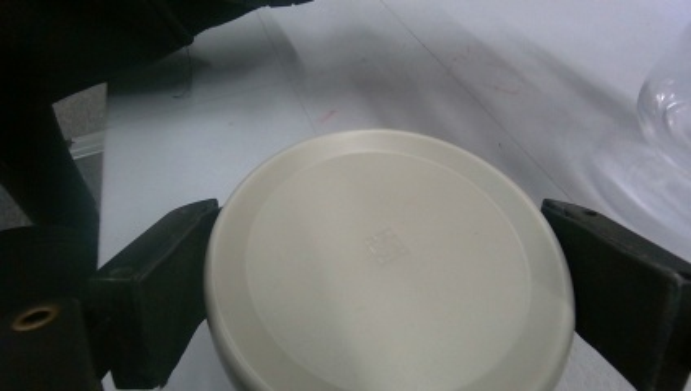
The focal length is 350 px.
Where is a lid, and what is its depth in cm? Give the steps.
Pixel: (390, 282)
Opposite edges: (207, 260), (563, 260)
Size in pixels = 563 - 207 = 356 px
True size ~ 7.7 cm
Distance = focal length * true size / size in pixels = 350 * 7.7 / 356 = 7.6 cm
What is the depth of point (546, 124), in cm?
18.4
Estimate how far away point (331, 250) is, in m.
0.078
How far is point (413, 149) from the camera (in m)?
0.097
